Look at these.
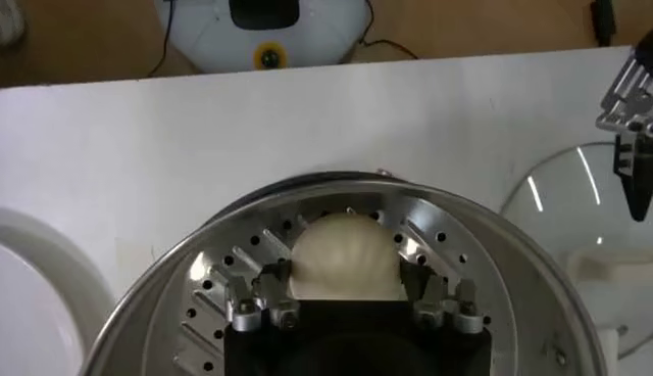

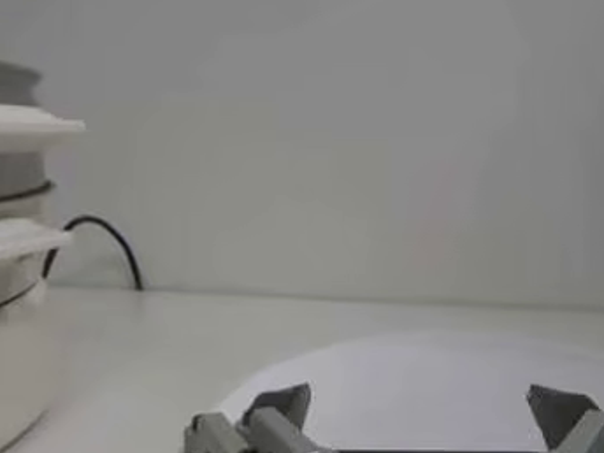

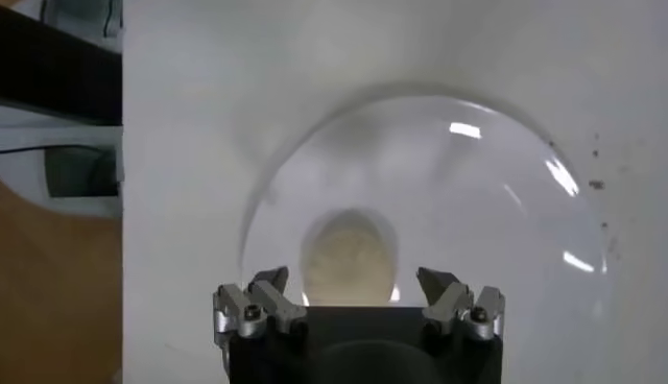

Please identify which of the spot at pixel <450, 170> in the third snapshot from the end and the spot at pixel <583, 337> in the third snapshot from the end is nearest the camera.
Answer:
The spot at pixel <583, 337> in the third snapshot from the end, by the look of it.
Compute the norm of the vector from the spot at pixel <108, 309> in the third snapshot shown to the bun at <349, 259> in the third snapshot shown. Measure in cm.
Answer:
~104.9 cm
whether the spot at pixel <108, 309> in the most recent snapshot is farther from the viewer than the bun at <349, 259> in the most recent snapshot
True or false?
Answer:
True
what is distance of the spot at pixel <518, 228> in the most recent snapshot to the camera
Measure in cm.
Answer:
The camera is 31.1 cm from the spot at pixel <518, 228> in the most recent snapshot.
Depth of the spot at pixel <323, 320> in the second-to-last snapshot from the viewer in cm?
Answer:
Its depth is about 58.8 cm.
